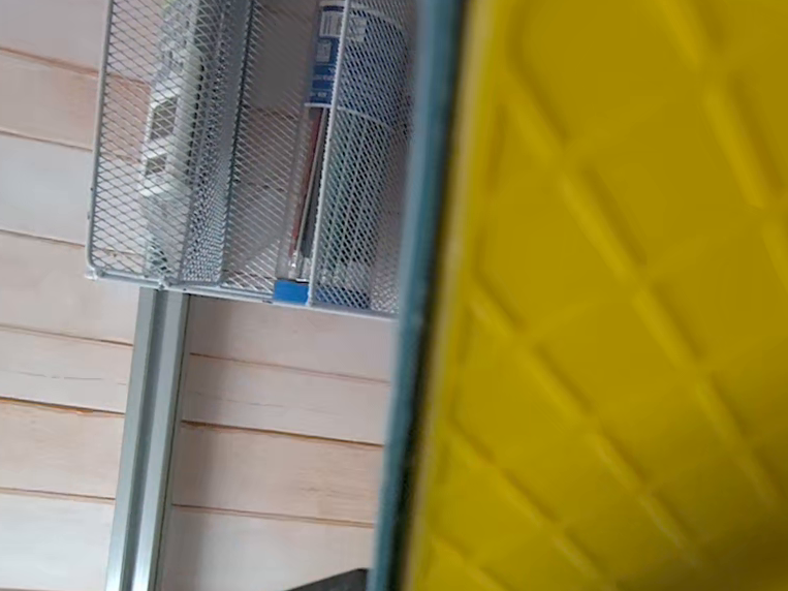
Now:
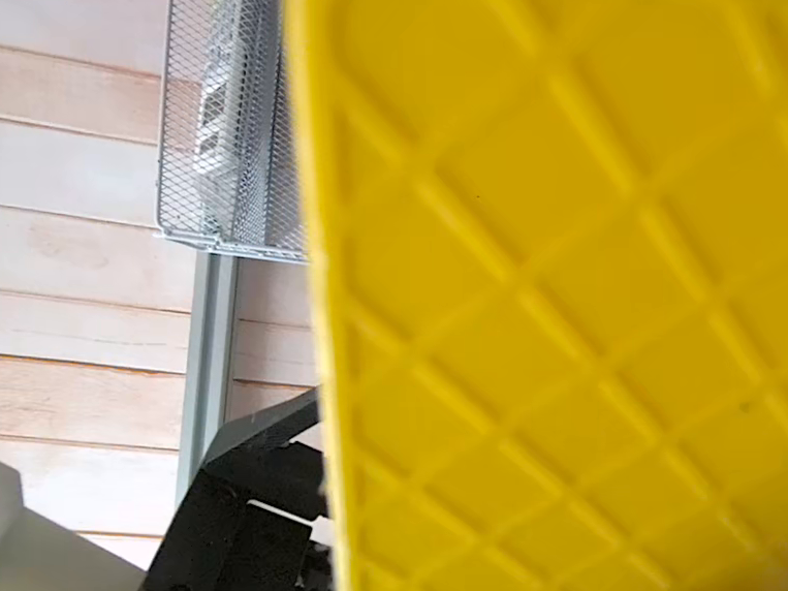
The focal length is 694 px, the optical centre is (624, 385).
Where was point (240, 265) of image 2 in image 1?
[191, 301]
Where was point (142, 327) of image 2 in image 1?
[76, 359]
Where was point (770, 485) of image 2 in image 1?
moved
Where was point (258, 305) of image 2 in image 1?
[215, 341]
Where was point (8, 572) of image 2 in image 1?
out of view
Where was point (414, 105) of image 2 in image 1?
moved
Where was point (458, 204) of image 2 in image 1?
moved
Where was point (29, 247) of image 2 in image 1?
out of view
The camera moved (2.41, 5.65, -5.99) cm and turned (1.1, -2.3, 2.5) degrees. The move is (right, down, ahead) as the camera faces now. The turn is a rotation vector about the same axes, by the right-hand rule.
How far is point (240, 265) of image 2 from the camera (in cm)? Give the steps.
Match in image 1: (191, 301)
Lens distortion: small, but non-square pixels can throw off triangulation
Depth ≈ 60.3 cm
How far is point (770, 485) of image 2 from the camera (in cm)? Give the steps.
Match in image 1: it moved, so can't triangulate
Depth ≈ 6.6 cm
